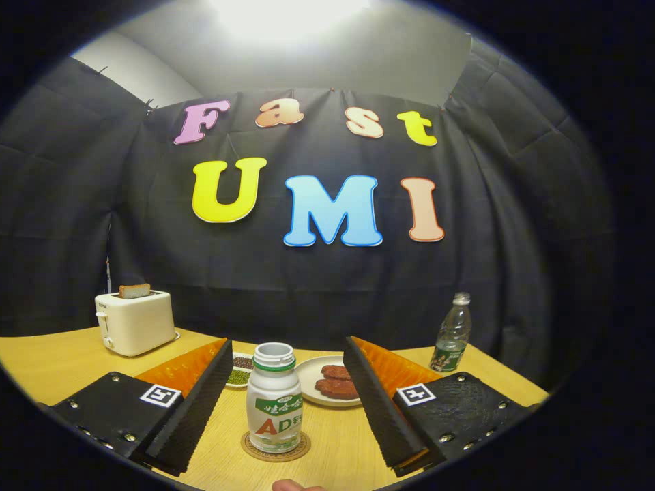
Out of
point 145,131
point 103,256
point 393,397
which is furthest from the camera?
point 145,131

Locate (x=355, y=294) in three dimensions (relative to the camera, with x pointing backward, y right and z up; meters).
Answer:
(-0.746, 0.098, -0.192)

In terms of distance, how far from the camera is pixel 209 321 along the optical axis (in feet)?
2.323

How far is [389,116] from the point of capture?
2.915 ft

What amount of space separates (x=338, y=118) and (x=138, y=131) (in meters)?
1.231

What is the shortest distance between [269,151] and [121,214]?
0.828 m

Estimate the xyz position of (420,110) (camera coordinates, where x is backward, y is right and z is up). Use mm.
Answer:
(-911, 540, 822)

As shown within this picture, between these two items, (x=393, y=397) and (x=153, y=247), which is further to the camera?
(x=153, y=247)

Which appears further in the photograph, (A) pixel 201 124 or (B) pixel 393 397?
(A) pixel 201 124

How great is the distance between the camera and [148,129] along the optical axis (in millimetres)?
854

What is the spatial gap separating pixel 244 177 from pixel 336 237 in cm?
45.3

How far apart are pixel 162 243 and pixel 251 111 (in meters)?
0.845

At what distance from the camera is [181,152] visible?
832 millimetres

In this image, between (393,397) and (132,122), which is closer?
(393,397)

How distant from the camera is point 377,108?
89.7 cm

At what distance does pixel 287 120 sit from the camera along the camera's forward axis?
2.844 feet

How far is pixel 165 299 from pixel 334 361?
49.5 centimetres

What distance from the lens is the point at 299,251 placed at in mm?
764

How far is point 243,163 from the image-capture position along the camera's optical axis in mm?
820

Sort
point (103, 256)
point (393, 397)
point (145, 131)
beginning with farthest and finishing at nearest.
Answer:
1. point (145, 131)
2. point (103, 256)
3. point (393, 397)

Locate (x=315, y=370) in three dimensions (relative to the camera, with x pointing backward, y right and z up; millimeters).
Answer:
(-406, -14, -304)

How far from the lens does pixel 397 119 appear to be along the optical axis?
886 millimetres

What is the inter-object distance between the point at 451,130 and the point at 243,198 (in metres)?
1.081
